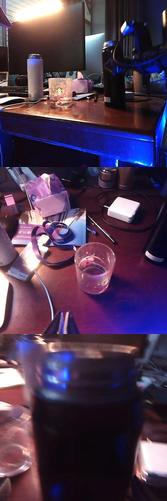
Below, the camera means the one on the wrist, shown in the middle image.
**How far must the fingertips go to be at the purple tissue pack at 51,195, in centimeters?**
40.9 centimeters

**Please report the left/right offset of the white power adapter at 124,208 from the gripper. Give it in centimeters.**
14.0 centimeters right

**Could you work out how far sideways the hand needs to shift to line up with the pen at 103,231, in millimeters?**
74 millimeters right

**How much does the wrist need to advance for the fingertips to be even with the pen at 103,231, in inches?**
14.2 inches

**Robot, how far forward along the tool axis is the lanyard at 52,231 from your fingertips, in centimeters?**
35.8 centimeters

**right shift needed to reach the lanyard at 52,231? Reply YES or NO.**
NO

